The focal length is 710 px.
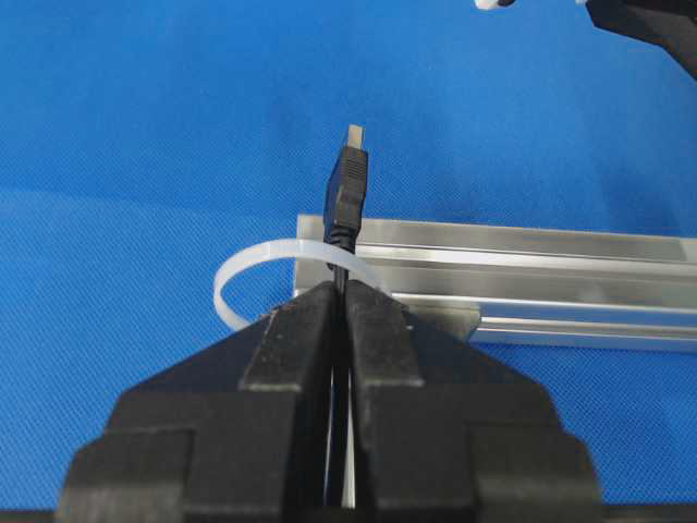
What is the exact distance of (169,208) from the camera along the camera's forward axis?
0.258 metres

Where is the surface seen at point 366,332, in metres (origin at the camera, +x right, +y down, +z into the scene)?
(0.004, 0.010, 0.113)

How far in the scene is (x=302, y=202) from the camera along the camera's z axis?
26.5 centimetres

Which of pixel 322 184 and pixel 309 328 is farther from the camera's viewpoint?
pixel 322 184

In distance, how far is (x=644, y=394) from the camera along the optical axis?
234 mm

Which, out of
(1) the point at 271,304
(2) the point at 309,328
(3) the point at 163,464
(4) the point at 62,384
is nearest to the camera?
(3) the point at 163,464

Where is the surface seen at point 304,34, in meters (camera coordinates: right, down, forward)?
(-0.018, -0.107, 0.319)

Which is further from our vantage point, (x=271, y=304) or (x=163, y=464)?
(x=271, y=304)

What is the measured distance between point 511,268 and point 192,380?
14.6cm

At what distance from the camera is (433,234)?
0.738 feet

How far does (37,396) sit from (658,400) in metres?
0.198

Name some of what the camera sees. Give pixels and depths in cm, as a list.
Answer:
- plug (349, 180): 15.6 cm

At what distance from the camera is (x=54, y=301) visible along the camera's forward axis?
0.763 feet

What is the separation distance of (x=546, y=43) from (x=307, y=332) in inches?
10.39

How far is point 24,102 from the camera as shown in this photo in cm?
28.0

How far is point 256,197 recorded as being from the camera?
0.264 metres

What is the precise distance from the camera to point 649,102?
314 millimetres

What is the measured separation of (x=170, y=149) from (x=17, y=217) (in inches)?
2.38
